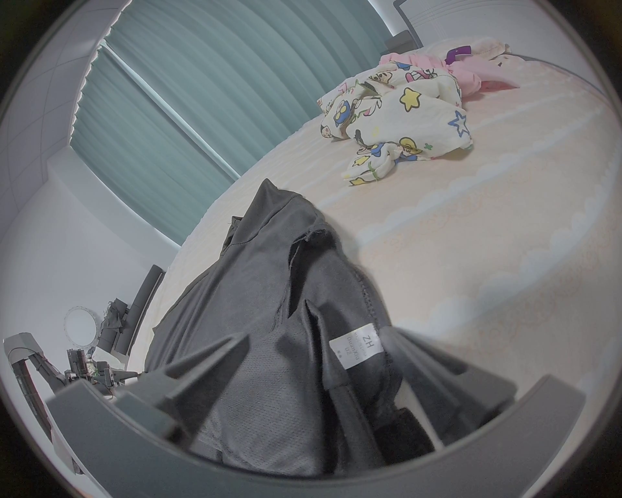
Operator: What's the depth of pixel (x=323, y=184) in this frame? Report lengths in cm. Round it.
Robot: 23 cm
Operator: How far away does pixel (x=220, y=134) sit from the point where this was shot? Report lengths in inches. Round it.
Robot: 47 in
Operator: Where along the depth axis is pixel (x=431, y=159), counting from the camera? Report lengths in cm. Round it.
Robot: 13 cm
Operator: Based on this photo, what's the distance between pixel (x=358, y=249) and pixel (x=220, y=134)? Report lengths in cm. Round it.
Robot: 167 cm
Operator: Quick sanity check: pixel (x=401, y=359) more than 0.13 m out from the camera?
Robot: Nope
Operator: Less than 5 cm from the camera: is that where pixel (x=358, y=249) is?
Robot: Nope
